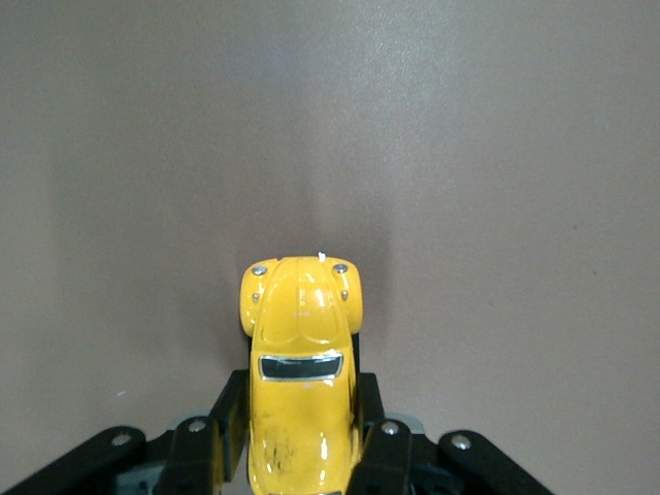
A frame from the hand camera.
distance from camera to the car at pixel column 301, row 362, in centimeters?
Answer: The depth is 13.2 cm.
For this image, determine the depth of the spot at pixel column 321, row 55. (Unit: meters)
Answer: Estimated at 0.164 m.
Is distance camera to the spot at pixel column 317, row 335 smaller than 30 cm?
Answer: Yes.
